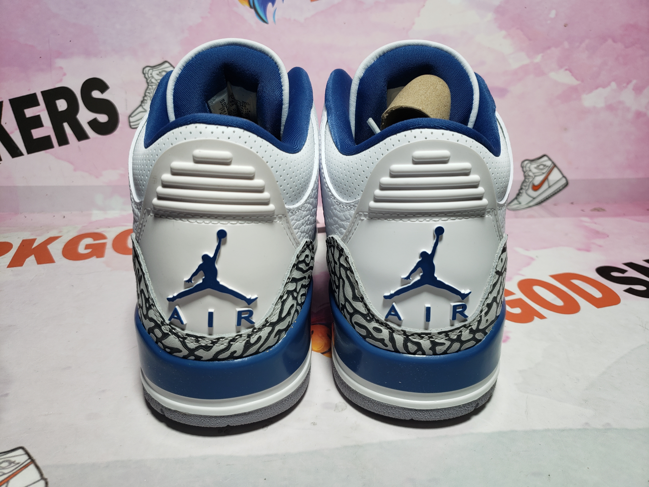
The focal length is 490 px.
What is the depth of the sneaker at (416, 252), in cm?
33.0
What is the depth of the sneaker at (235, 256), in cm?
32.7
